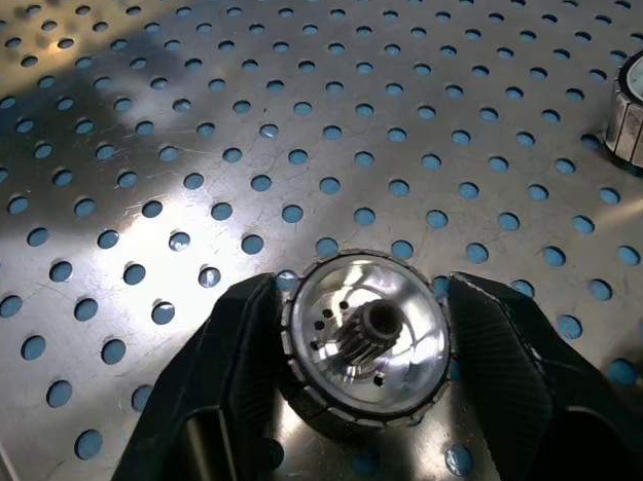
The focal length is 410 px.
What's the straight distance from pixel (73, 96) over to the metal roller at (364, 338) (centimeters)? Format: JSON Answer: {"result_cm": 13.8}
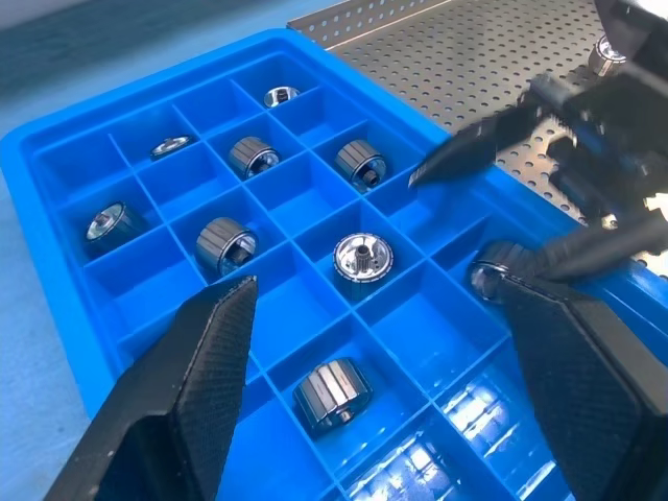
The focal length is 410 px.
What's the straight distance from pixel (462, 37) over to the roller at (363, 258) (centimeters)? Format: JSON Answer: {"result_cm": 33.6}
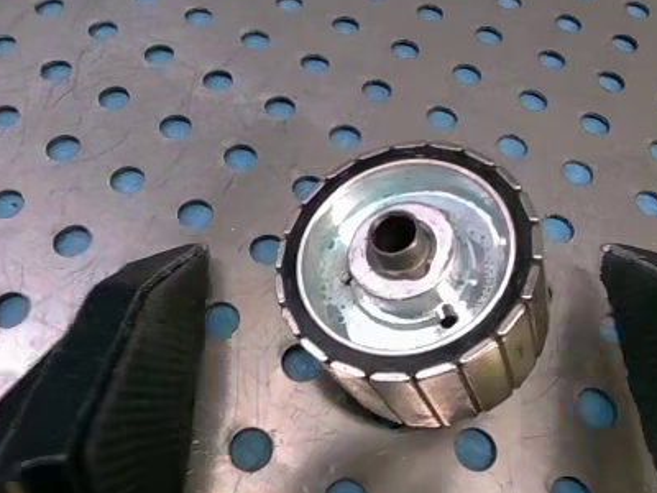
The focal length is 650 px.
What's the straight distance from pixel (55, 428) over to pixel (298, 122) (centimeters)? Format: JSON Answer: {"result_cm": 8.0}
